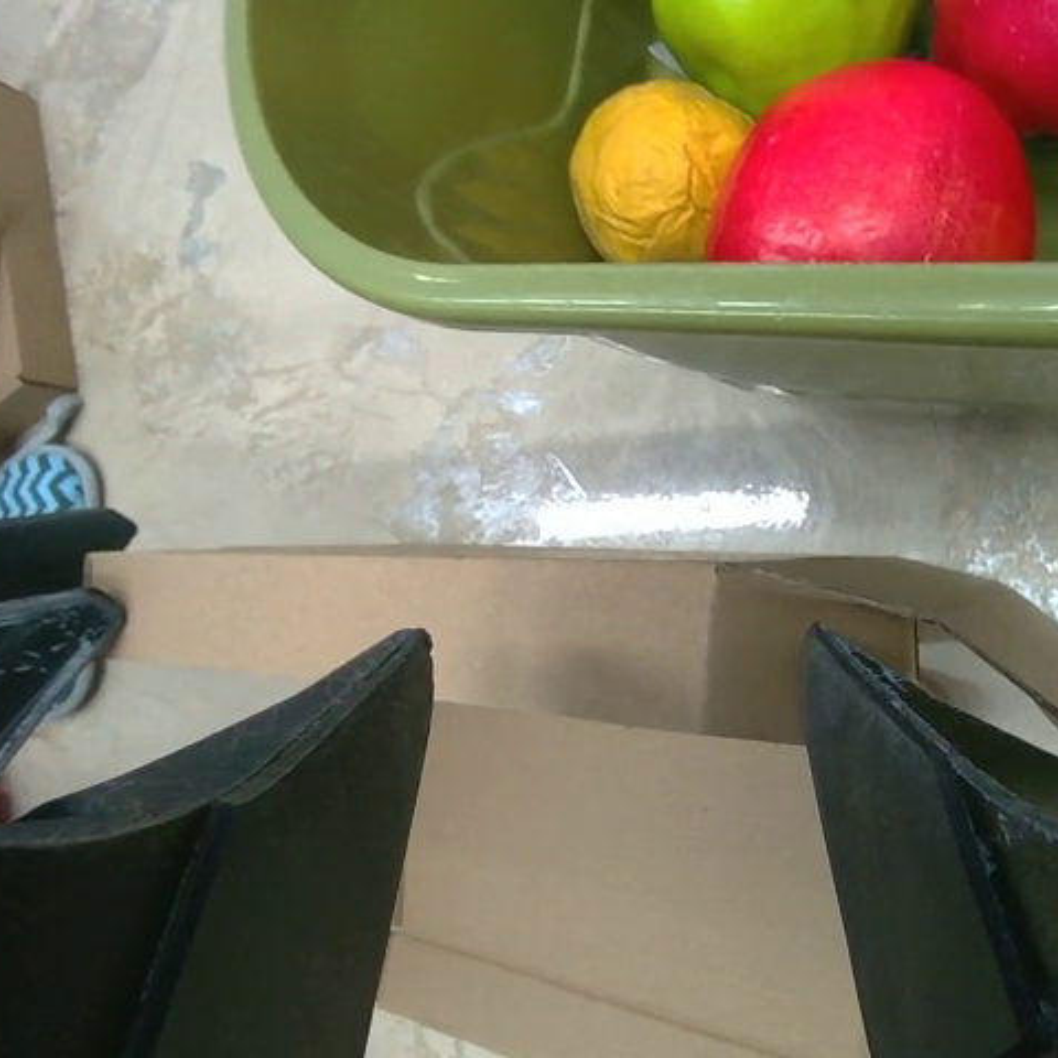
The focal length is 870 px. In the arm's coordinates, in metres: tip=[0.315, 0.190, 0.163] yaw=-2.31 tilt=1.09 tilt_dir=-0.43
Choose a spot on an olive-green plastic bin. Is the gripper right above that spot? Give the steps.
Olive-green plastic bin: at (408, 126)
Going straight down, the gripper lands at: (631, 647)
Error right in the picture ≈ -0.063 m
Error up in the picture ≈ 0.123 m
Picture right, in the arm's axes = (cos(yaw), sin(yaw)) = (cos(-2.31), sin(-2.31)) = (-0.674, -0.739)
Picture up, in the arm's axes = (-sin(yaw), cos(yaw)) = (0.739, -0.674)
Move = error right · picture right + error up · picture up = -0.063 · (-0.674, -0.739) + 0.123 · (0.739, -0.674) = (0.133, -0.036) m
New position = tip + move = (0.315, 0.190) + (0.133, -0.036) = (0.448, 0.154) m
Length of the move = √(0.133² + (-0.036)²) = 0.138 m
Lined up (within 0.02 m)? 0.138 ≥ 0.02, so no
